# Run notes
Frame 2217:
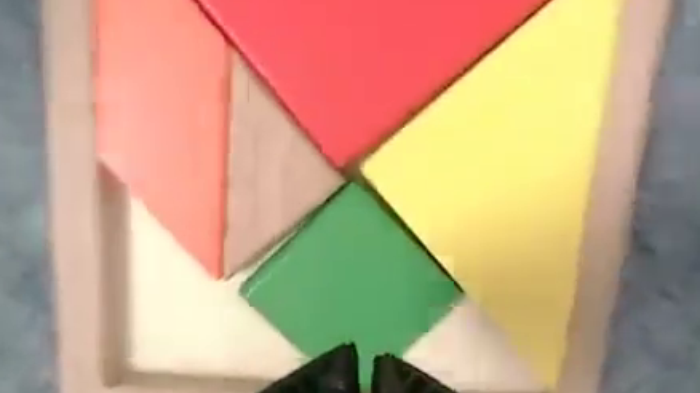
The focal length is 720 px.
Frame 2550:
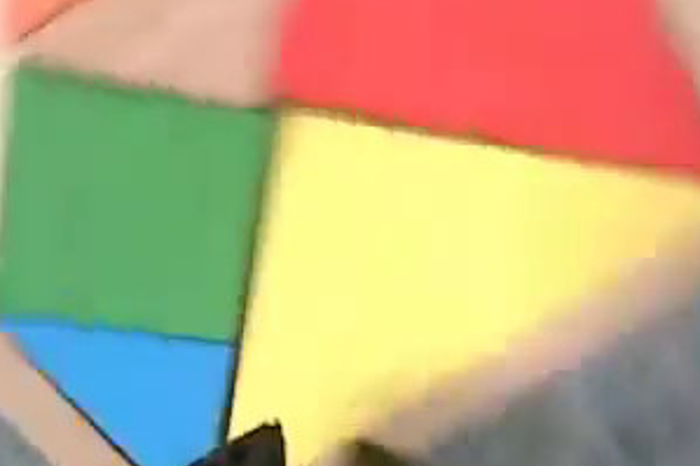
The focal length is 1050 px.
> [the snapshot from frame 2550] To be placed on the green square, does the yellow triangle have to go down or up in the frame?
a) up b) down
a
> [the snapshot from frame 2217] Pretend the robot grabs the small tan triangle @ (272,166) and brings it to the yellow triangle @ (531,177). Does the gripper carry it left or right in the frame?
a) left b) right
b
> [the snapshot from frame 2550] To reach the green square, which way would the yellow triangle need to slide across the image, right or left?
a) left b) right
a
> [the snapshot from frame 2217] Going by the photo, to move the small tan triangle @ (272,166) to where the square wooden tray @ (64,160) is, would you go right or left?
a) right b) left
b
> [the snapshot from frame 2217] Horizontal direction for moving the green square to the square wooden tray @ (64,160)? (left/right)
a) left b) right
a
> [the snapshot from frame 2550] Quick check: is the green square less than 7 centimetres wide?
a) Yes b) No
a
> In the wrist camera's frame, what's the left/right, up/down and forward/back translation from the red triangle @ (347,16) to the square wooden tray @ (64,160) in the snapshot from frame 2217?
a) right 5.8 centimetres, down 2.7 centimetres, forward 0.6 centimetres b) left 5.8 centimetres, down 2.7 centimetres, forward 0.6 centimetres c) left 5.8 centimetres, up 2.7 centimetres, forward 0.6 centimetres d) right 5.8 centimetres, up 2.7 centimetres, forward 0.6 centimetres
b
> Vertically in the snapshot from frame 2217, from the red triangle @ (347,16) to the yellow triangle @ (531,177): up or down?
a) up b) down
b
